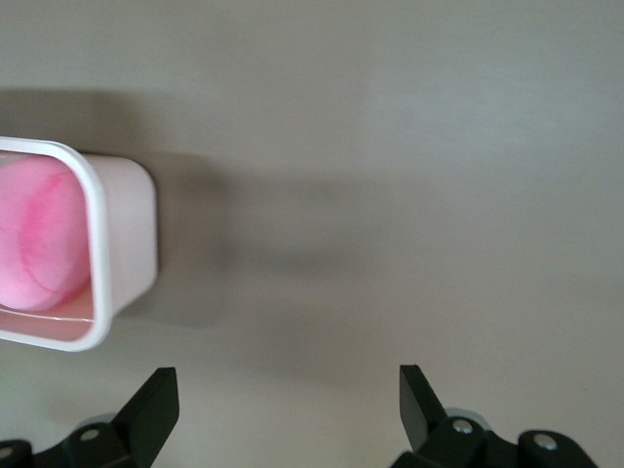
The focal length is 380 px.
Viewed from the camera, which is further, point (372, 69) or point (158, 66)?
point (158, 66)

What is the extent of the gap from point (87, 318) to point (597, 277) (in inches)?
22.82

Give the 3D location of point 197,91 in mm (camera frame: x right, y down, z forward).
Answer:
(-145, -179, 467)

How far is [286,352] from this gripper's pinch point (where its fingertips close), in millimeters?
381

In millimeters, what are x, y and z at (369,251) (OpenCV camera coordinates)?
(68, 19, 470)

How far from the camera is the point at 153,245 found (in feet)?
1.703

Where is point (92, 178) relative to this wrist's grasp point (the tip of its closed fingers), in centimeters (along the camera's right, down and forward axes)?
(-21.1, -11.6, 21.0)

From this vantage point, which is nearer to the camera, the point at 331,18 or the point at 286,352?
the point at 331,18

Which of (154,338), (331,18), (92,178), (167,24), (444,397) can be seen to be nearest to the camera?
(92,178)

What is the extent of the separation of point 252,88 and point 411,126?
0.638 feet

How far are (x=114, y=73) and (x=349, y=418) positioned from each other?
1.849 feet

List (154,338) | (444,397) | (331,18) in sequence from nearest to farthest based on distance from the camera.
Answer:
(331,18), (444,397), (154,338)

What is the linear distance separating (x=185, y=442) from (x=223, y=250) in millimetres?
342

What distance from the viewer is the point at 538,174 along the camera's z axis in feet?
1.342

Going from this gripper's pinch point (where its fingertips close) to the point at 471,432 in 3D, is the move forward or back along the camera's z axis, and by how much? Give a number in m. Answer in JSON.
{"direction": "back", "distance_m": 0.063}

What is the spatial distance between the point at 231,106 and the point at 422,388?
0.419 meters

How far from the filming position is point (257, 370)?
546 mm

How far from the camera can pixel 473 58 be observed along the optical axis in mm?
396

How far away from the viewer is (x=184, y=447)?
24.05 inches

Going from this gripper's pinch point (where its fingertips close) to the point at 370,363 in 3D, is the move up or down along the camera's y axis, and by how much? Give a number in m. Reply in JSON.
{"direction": "down", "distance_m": 0.112}

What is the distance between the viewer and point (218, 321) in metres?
0.540

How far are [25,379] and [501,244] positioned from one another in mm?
789

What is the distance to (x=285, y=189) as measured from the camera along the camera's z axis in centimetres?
47.4

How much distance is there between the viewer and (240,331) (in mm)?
537

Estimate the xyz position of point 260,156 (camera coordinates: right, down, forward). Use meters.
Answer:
(-0.067, -0.098, 0.470)

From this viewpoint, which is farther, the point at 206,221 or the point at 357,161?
the point at 206,221

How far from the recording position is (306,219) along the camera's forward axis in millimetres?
477
